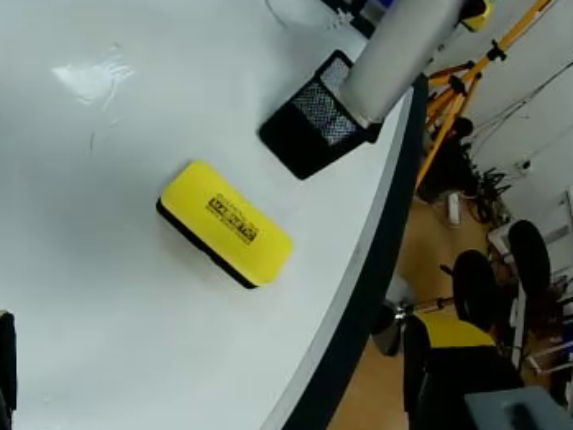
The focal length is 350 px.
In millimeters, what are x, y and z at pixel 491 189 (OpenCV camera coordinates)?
(1749, -147, 2544)

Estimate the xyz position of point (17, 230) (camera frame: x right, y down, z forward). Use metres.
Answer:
(-0.191, 0.018, 0.195)

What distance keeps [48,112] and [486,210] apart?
289.9 cm

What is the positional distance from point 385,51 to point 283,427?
1.028 ft

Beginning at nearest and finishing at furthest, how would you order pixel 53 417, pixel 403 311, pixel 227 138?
pixel 53 417 → pixel 227 138 → pixel 403 311

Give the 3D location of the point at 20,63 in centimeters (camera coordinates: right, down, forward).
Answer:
(-24.7, -14.1, 23.1)

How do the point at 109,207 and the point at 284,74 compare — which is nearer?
the point at 109,207

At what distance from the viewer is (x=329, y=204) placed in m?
0.371

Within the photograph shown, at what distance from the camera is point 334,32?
544 millimetres

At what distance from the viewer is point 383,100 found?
27.3 centimetres

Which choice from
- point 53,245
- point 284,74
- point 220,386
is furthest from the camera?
point 284,74

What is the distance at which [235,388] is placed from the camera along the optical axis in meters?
0.247

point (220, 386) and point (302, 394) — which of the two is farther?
point (302, 394)

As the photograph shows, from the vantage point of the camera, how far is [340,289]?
1.107 feet

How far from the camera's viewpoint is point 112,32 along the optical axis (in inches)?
11.89

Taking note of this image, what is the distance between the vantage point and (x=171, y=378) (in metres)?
0.223

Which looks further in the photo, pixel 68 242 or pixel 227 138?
pixel 227 138

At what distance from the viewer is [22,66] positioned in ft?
0.759

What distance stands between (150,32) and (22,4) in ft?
0.537

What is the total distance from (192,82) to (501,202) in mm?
3074

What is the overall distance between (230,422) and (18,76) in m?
0.355

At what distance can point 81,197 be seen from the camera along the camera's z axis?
0.232 m

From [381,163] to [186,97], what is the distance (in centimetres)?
27.0
